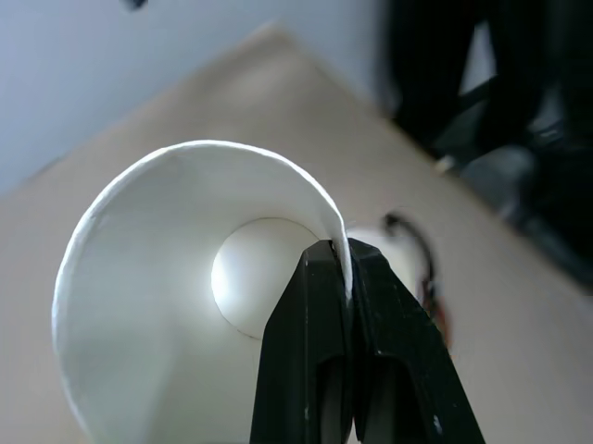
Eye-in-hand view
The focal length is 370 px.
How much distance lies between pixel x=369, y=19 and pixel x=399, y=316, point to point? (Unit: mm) 935 millimetres
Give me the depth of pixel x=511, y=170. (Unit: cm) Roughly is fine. 48 centimetres
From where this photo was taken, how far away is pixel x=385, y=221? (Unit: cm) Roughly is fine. 35 centimetres
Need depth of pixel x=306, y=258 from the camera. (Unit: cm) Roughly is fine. 8 centimetres
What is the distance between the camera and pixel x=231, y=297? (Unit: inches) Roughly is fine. 6 inches
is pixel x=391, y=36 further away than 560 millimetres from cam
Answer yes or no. yes
